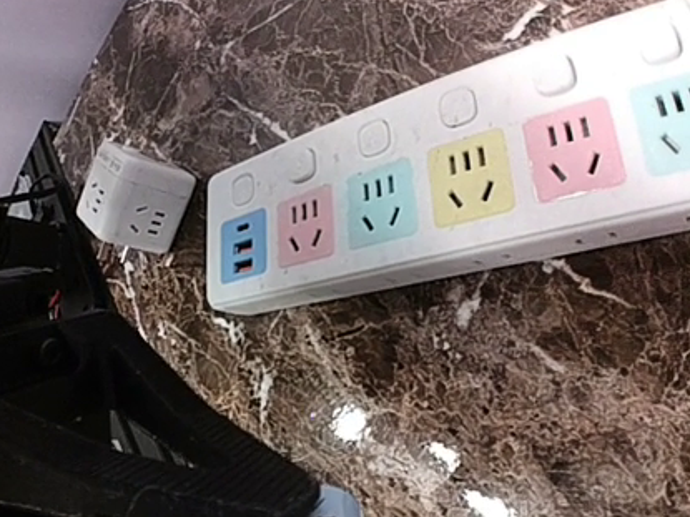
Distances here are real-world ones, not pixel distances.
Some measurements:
Distance, pixel 456,216 to pixel 165,298? Answer: I'd say 23.2 centimeters.
Find the depth of pixel 456,216. Answer: Close to 21.4 centimeters.
Who's farther from the camera here, pixel 680,112 or pixel 240,158? Answer: Pixel 240,158 is the farther one.
Now determine: pixel 270,230 or pixel 680,218, which is farther from the camera? Answer: Pixel 270,230 lies farther out.
I want to know how far pixel 165,298 is from the camera. Answer: Approximately 37.3 centimeters.
i need the depth for pixel 223,157 Answer: 36.1 centimeters, roughly.
I'd like to know the distance between pixel 240,158 and pixel 223,157. Answer: 1.7 centimeters
